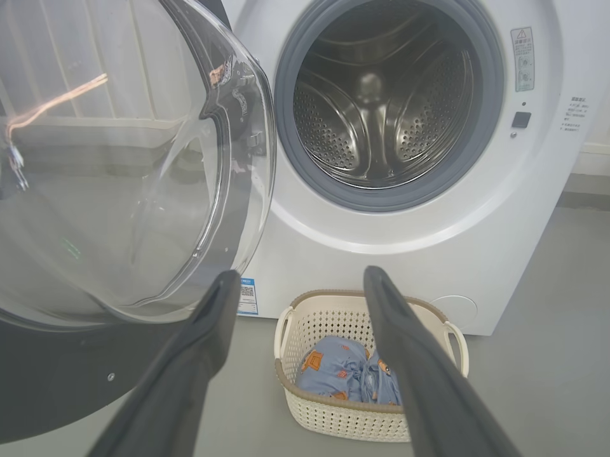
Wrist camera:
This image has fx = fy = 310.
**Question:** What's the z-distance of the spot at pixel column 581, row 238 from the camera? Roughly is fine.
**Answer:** About 101 centimetres

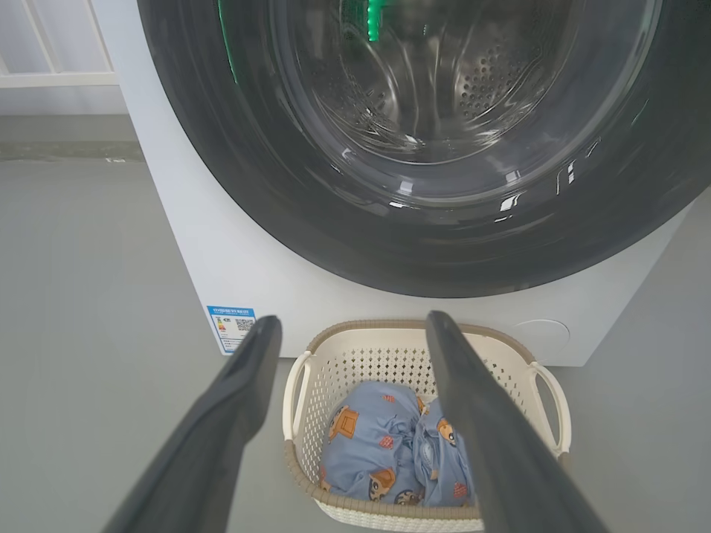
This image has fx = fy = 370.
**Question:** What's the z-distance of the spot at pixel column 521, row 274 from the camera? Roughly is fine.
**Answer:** About 40 centimetres

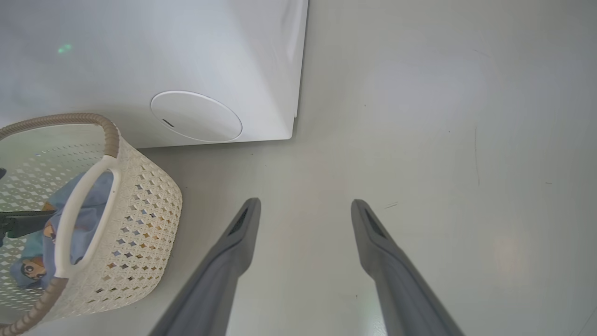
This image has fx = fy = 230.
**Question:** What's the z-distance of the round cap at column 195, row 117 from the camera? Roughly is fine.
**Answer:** About 28 centimetres

